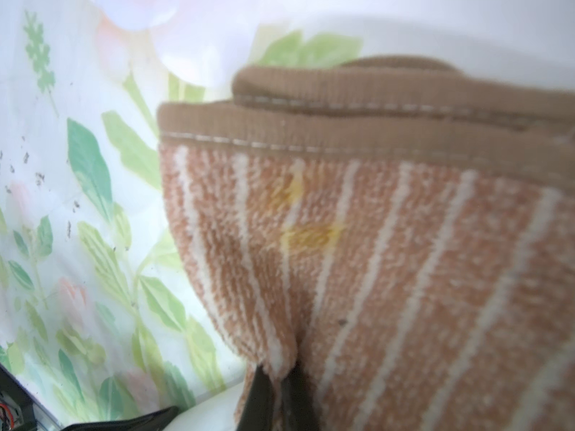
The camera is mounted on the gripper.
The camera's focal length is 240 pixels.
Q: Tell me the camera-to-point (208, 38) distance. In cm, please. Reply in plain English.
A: Its depth is about 9.0 cm.
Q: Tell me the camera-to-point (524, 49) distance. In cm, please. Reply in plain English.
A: Its depth is about 6.1 cm.
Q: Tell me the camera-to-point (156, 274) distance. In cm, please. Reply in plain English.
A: Its depth is about 12.9 cm.
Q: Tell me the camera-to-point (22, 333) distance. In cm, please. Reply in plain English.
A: Its depth is about 22.1 cm.
